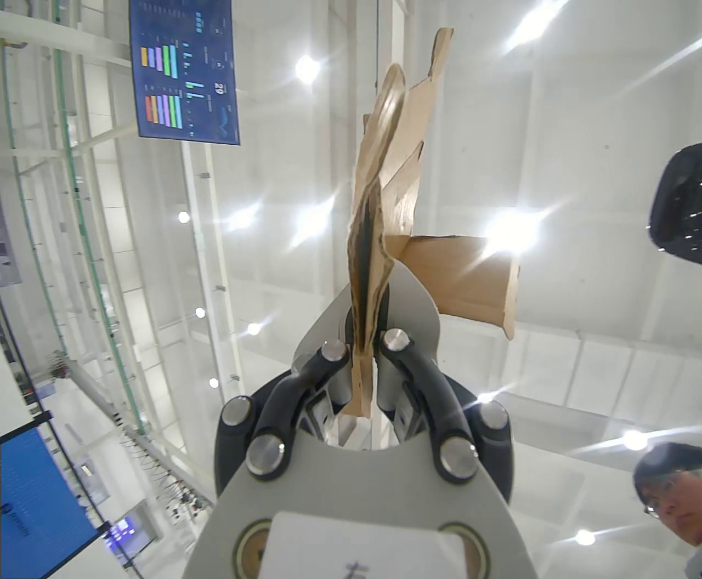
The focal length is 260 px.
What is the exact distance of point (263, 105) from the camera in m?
3.018

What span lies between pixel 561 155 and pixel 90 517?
7091 millimetres

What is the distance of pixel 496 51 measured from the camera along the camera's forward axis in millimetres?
2284

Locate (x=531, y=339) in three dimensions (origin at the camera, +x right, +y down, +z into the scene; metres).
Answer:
(1.861, 0.652, 2.825)

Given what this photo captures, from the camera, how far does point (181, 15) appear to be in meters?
2.024

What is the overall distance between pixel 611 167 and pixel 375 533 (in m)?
3.138

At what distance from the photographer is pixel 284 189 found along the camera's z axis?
10.815ft

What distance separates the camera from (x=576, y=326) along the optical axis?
2603mm

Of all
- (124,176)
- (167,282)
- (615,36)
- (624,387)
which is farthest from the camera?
(167,282)

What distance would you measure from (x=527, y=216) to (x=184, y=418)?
22.346ft

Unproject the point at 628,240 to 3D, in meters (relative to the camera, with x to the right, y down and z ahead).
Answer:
(2.342, -0.328, 2.206)

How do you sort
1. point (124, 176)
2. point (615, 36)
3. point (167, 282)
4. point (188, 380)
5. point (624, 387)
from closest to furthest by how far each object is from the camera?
point (615, 36)
point (624, 387)
point (124, 176)
point (167, 282)
point (188, 380)

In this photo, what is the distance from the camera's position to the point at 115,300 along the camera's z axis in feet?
13.337

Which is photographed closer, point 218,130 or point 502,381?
point 218,130

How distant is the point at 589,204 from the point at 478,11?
6.544 ft

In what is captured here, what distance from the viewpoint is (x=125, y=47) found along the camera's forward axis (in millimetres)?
2143

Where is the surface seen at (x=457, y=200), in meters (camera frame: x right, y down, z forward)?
(1.084, -0.849, 2.873)

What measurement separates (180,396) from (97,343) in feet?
5.847

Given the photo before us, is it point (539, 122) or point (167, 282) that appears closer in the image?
point (539, 122)

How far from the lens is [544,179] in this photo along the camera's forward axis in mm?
2390

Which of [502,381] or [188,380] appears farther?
[188,380]

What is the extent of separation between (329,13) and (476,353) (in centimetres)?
390.1

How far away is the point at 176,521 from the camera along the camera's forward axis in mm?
4506
